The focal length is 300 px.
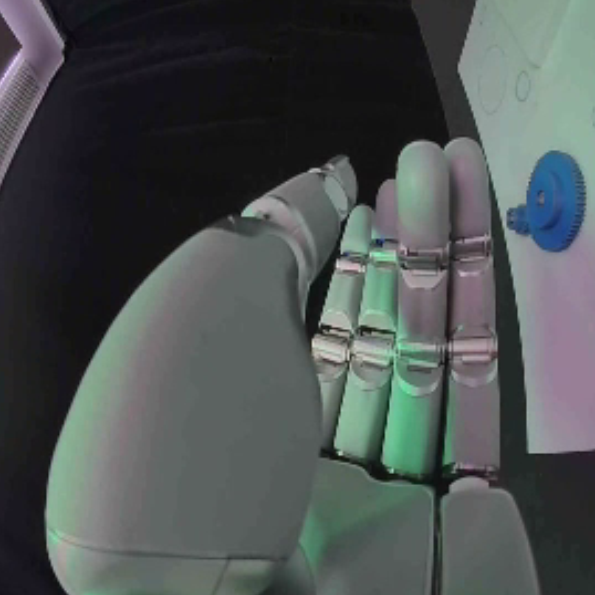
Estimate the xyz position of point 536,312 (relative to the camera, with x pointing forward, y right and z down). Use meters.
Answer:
(0.212, 0.205, 0.013)

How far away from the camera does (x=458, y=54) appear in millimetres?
330

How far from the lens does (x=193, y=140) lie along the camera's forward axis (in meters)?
0.838

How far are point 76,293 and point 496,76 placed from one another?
1.074 metres

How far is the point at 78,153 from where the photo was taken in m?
0.920

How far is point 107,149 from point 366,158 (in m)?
0.891

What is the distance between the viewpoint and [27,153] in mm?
984

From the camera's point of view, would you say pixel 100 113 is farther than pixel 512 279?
Yes

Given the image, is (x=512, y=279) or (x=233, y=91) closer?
(x=512, y=279)

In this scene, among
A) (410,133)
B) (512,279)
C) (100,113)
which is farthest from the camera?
(100,113)

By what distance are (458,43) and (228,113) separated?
2.275 ft

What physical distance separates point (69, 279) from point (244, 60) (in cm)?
82.5

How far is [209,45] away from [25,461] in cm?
135.4

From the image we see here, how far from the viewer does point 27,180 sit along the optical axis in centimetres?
93.9

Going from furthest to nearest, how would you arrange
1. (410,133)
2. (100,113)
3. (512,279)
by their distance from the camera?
(100,113) > (410,133) > (512,279)

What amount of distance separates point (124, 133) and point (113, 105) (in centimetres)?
17.9

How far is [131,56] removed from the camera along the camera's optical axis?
3.242 ft

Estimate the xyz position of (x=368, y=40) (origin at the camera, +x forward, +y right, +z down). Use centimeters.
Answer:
(81.4, 23.9, -65.4)

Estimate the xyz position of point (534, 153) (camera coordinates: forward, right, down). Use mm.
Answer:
(198, 202, -93)

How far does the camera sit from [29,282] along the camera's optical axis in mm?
822

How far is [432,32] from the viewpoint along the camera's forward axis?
0.431 meters

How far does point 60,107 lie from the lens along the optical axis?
3.341 ft
